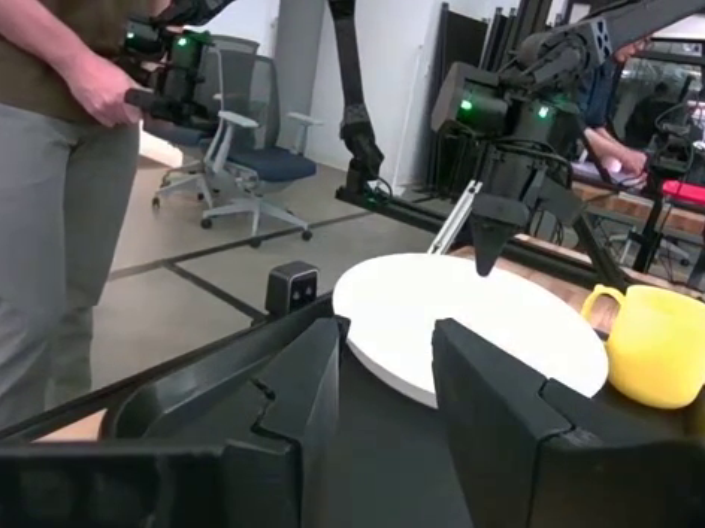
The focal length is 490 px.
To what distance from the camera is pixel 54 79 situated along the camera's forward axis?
0.702 m

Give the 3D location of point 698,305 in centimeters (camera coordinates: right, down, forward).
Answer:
(32.0, 3.8, 44.8)

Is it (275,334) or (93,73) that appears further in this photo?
(93,73)

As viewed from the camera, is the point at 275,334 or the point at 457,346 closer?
the point at 457,346

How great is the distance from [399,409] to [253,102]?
315.4cm

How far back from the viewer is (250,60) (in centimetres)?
315.7

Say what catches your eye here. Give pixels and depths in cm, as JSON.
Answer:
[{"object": "person", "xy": [17, 173], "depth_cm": 71.6}, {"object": "tray", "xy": [174, 398], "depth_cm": 33.5}]

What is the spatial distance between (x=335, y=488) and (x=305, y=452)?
0.257 meters

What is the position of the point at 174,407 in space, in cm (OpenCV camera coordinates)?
(-12.3, 9.9, 33.2)

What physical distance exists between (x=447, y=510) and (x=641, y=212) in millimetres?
1525

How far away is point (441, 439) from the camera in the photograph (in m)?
0.352

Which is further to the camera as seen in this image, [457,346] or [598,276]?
[598,276]

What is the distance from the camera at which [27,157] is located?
0.715 meters

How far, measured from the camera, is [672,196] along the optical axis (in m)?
1.553

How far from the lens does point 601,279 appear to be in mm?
703

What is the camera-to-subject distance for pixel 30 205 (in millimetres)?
743

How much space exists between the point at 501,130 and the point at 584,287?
0.325m

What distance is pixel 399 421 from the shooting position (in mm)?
362
